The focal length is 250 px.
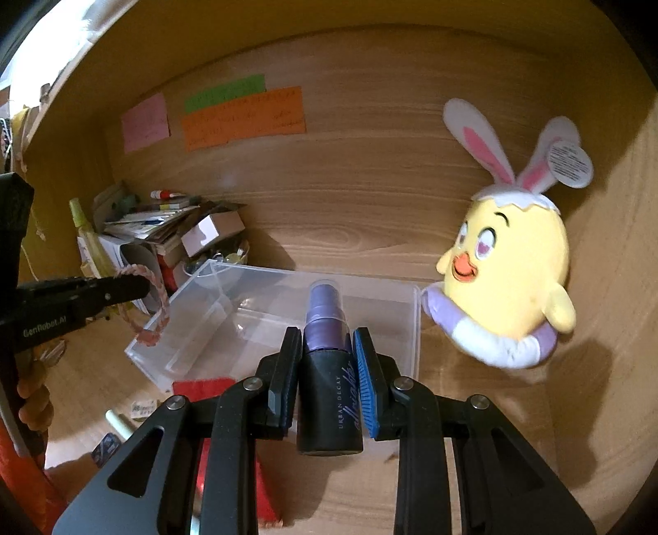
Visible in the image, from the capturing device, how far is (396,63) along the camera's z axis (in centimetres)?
20.7

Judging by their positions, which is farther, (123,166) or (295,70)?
(123,166)

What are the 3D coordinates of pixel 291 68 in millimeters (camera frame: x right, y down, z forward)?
(-41, -254, 237)

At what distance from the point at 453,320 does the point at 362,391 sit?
0.149 metres

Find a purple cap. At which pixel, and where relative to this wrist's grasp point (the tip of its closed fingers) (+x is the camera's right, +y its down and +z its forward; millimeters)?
[325,328], offset (0, -12, -17)

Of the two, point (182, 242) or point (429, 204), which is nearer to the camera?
point (429, 204)

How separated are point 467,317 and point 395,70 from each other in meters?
0.274

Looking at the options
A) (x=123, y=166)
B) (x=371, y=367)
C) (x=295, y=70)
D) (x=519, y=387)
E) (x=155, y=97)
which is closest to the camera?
(x=371, y=367)

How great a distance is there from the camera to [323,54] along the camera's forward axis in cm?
21.9

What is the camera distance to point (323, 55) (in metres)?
0.220

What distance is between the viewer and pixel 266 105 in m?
0.274

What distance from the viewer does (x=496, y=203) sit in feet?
0.608

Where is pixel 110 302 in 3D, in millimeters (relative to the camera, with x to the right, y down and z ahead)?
(-153, 21, 133)

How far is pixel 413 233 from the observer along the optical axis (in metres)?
0.329

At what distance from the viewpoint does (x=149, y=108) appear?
0.295 m

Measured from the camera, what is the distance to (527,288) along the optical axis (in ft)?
0.529

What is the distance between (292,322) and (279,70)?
0.327 meters

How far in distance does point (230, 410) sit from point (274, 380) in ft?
0.067
